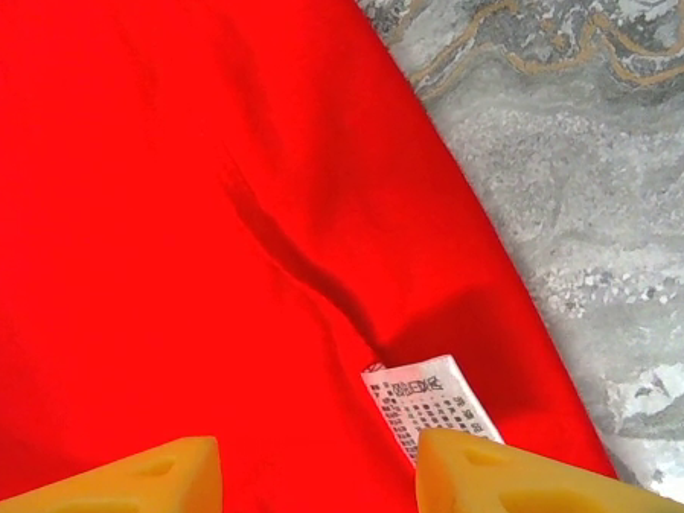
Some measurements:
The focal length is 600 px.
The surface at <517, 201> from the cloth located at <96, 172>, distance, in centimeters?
11.8cm or so.
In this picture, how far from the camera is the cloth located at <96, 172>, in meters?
The depth is 0.172m.
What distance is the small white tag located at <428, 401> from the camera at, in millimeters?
139mm or so.
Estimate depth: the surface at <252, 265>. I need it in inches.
Around 6.3in.
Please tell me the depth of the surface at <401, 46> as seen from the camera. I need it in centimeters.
That's 14.5cm.
